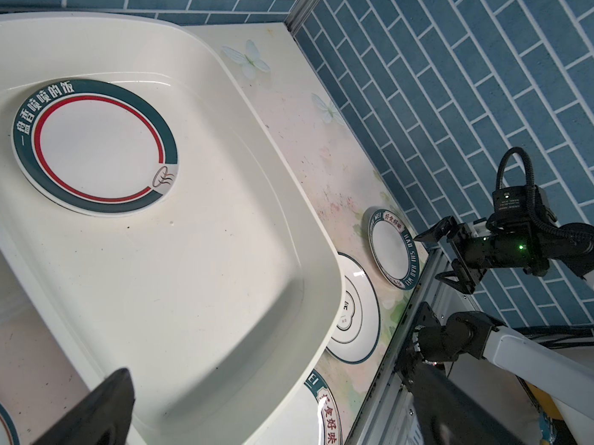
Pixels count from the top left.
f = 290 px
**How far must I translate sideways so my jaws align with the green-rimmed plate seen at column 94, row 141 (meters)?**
Just about 0.216 m to the left.

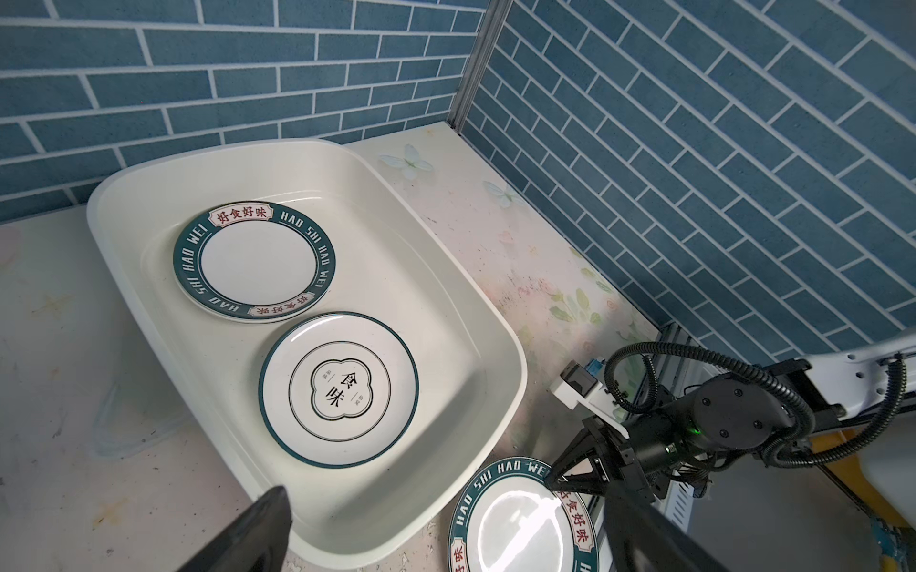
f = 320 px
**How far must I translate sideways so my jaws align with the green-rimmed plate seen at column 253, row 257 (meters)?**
Just about 0.248 m to the left.

